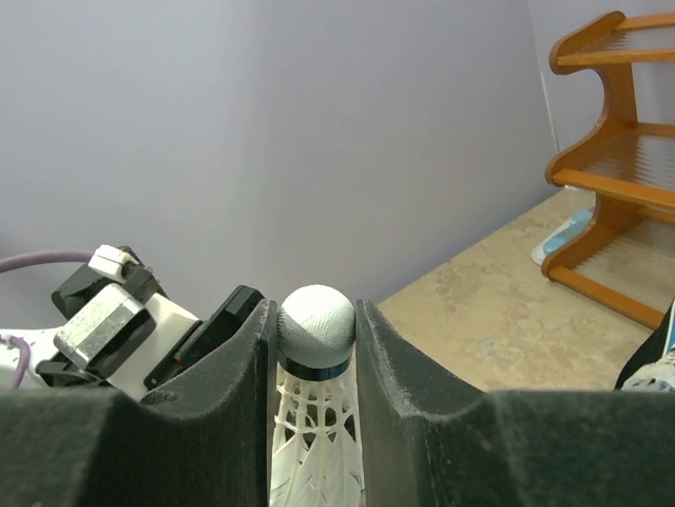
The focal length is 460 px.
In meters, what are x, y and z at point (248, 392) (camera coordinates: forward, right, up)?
(0.079, -0.015, -0.024)

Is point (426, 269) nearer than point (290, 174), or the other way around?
point (290, 174)

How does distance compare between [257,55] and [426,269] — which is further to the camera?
[426,269]

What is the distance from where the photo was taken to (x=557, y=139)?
854 mm

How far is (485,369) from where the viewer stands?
59.6cm

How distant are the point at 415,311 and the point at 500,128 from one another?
355 mm

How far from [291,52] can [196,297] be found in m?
0.40

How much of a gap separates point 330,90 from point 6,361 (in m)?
0.54

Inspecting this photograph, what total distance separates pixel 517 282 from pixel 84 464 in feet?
2.40

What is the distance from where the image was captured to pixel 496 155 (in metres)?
0.83

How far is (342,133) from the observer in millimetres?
724

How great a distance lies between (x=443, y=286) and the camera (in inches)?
30.31

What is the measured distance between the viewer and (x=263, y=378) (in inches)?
3.67

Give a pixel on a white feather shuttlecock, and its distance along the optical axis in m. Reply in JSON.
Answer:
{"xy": [315, 329], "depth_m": 0.134}

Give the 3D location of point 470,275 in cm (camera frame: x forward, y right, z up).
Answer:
(76.4, 22.0, -3.6)

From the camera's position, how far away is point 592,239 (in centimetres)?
67.1

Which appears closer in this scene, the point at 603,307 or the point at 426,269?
the point at 603,307

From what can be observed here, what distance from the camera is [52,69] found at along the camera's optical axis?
1.888ft
